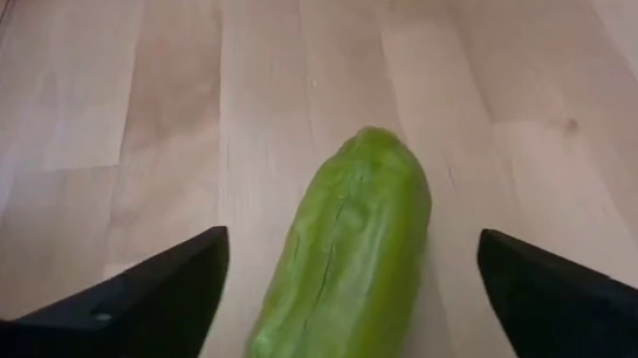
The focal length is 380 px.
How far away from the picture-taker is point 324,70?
0.692 ft

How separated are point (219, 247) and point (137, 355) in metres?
0.04

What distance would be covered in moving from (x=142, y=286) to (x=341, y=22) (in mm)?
201

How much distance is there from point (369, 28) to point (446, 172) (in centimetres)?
10.2

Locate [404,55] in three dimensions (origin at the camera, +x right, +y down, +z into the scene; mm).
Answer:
(49, -71, 217)

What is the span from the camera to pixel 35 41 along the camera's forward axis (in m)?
0.22

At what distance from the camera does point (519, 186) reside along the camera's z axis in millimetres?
181

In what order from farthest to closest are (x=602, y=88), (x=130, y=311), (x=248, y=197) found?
1. (x=602, y=88)
2. (x=248, y=197)
3. (x=130, y=311)

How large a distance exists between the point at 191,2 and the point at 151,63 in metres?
0.05

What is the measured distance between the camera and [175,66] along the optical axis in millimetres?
211

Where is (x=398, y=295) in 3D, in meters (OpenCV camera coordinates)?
(0.026, 0.038, 0.122)

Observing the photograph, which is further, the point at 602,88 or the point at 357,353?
the point at 602,88

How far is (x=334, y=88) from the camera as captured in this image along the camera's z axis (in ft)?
0.67

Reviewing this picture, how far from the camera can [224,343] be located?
14.9 centimetres

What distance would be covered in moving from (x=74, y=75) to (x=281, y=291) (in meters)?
0.18

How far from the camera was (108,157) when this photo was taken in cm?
18.5

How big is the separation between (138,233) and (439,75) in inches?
6.86

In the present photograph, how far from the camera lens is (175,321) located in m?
0.07

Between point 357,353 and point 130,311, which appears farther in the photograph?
point 357,353

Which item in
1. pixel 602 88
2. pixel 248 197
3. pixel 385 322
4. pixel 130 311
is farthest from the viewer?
pixel 602 88

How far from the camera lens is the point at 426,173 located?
184mm

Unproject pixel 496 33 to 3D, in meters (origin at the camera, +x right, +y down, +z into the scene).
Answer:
(0.108, -0.089, 0.227)

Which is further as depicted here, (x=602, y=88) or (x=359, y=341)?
(x=602, y=88)
